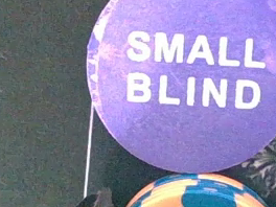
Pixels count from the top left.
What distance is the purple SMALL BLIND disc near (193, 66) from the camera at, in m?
0.088 metres
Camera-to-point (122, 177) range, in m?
0.099 metres
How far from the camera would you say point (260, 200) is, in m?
0.089 metres
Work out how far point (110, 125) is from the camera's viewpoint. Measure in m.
0.094 metres
